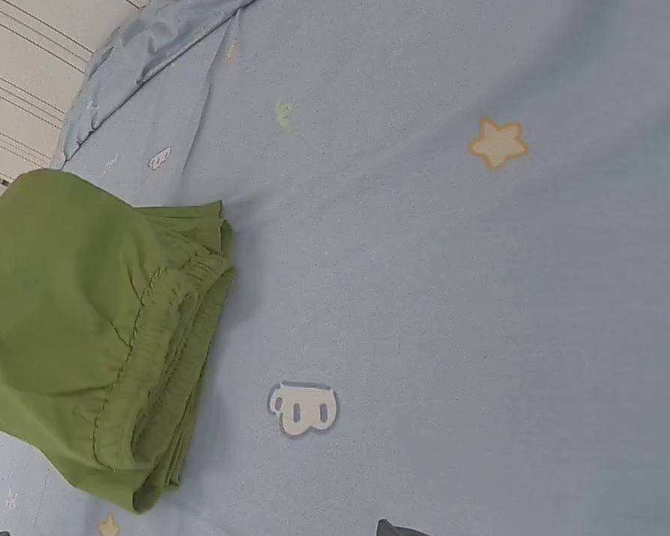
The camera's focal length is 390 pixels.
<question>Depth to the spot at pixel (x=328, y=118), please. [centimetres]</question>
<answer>It's roughly 34.6cm from the lens.</answer>
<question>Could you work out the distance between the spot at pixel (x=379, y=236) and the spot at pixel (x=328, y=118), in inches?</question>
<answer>Just about 5.5in.</answer>
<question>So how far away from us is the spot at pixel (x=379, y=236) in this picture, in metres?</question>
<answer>Estimated at 0.264m.</answer>
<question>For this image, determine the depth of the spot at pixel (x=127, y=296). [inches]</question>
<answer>The depth is 10.6in.</answer>
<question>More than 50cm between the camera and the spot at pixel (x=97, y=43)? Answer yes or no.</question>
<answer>Yes</answer>
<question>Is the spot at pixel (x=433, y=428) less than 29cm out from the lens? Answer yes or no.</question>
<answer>Yes</answer>
